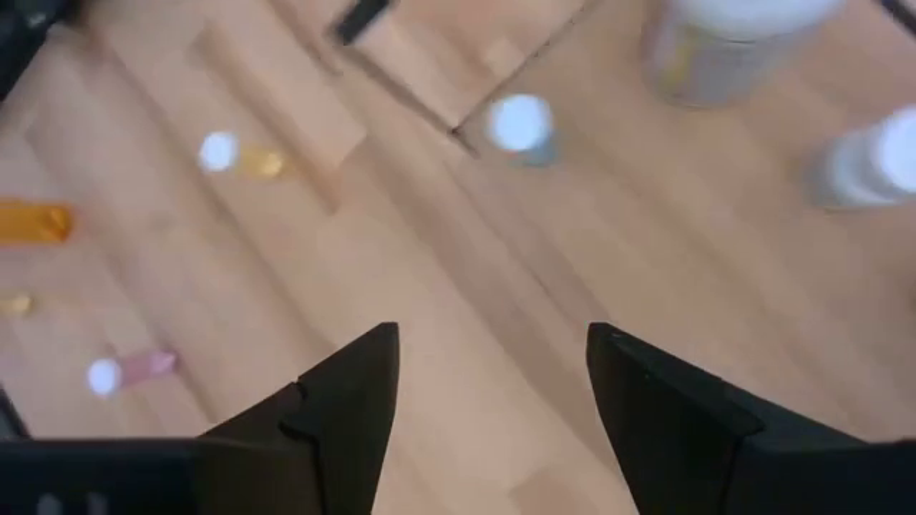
**Question:** To find the small white bottle at [863, 173] in the image after spotting the white cap at [520, 113], should I look right or left?
**Answer:** Right.

**Question:** From the viewpoint of someone standing in front of the camera but facing toward the lens, on which side, left or right, does the white cap at [520, 113] sit relative to the small white bottle at [863, 173]?
**Answer:** Right.

